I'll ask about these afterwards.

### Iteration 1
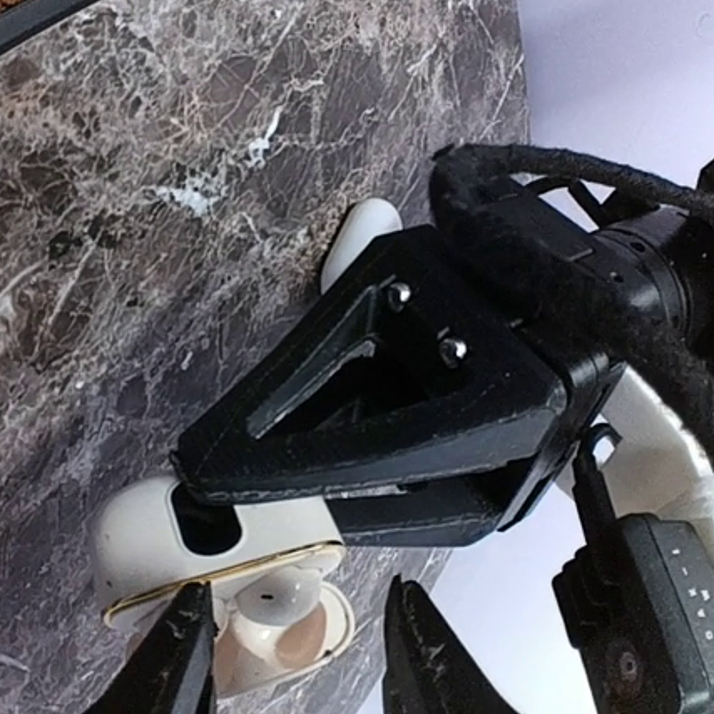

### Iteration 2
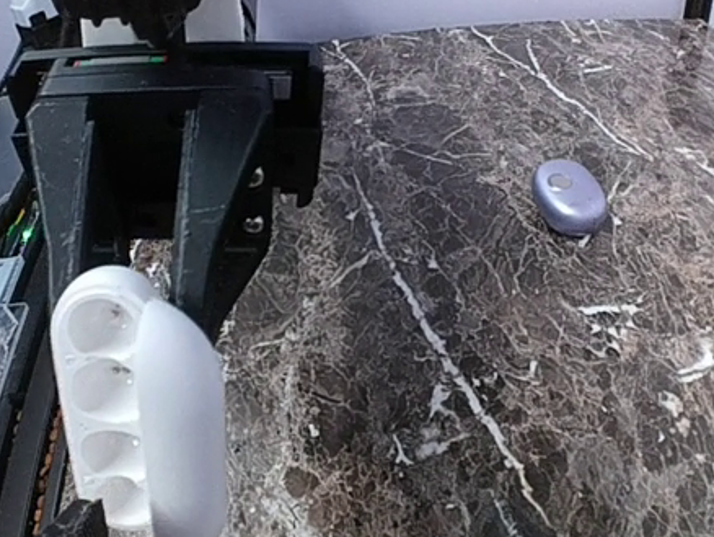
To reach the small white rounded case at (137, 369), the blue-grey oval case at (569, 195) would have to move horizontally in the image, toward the left.
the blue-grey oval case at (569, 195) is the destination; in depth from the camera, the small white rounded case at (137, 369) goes farther
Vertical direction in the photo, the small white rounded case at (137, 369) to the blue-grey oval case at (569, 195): up.
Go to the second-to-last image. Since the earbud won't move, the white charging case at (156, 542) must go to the right in the image to meet it.
